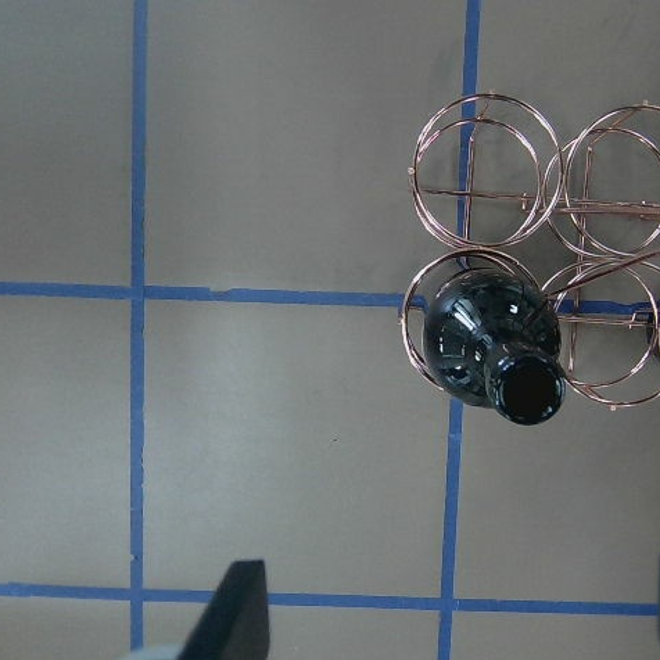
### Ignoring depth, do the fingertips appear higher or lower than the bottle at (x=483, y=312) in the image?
Lower.

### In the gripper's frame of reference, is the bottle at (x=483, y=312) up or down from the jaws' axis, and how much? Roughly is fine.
Up: 5cm.

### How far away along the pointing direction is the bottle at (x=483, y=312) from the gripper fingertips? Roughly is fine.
17cm.

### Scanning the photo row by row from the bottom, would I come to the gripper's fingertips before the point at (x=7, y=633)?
No.

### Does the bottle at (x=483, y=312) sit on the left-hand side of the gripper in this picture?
No.

